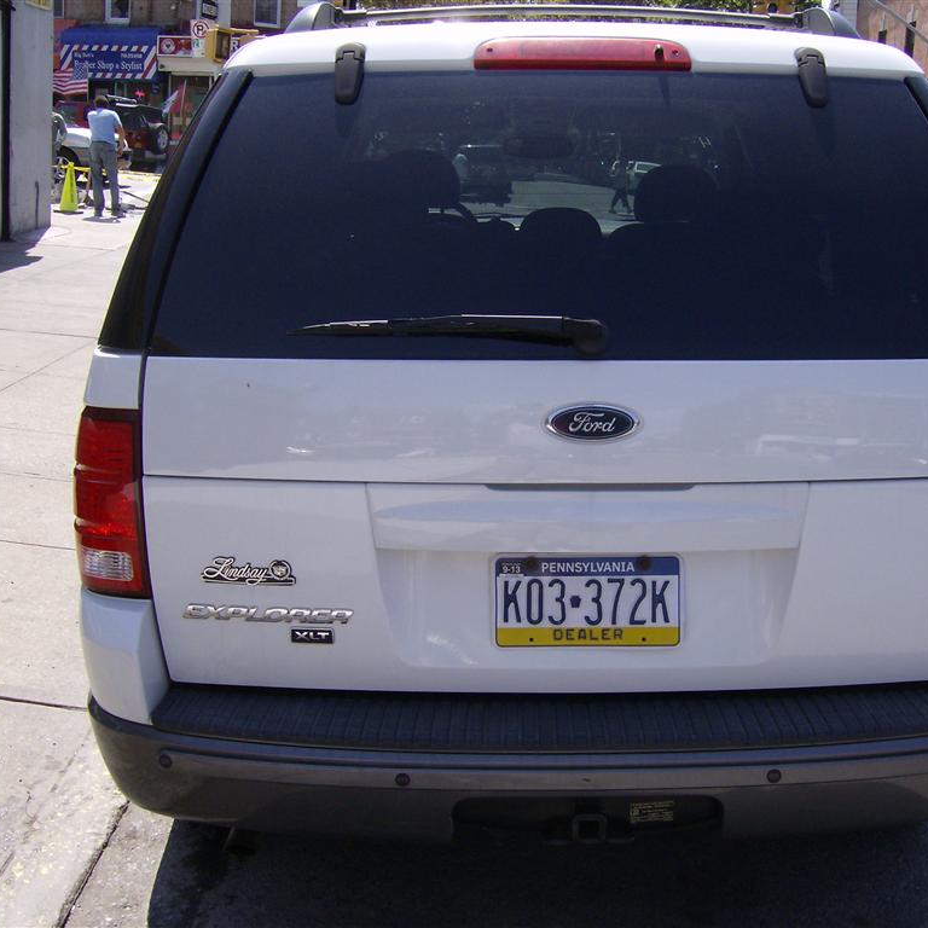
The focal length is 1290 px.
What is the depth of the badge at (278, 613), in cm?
201.3
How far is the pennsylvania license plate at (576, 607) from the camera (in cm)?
204.0
